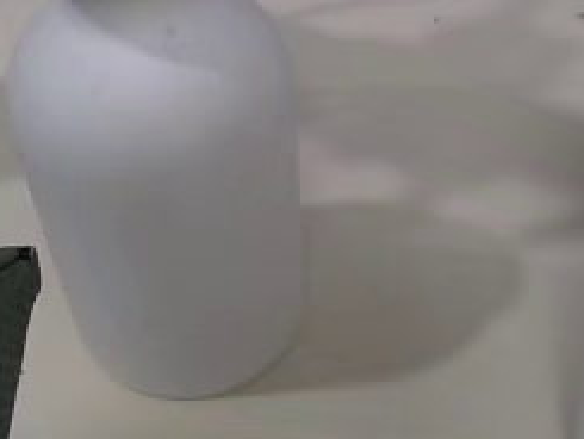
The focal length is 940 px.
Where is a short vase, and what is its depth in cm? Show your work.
Pixel: (163, 194)
Opposite edges: (23, 160), (296, 118)
Span in pixels = √((296 − 23)² + (160 − 118)²) = 276 px
Real span ≈ 7.2 cm
Depth = focal length × real span ÷ span in pixels = 940 × 7.2 ÷ 276 = 24.5 cm
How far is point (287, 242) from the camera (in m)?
0.271
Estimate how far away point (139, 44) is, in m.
0.219
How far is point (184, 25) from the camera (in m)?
0.223
